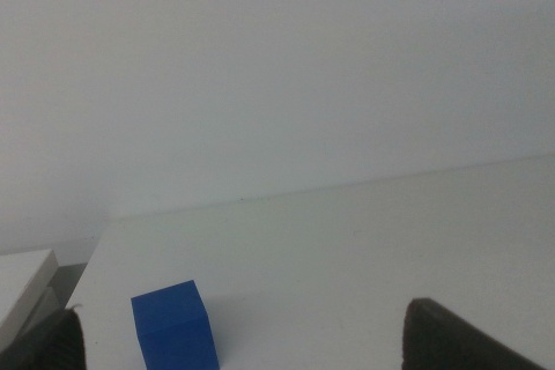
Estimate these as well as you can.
Compared with the fingertips, the blue cube sits off to the side by 4.0 cm left.
Counting only the direction the gripper points, the blue cube is ahead of the jaw tips by 20.2 cm.
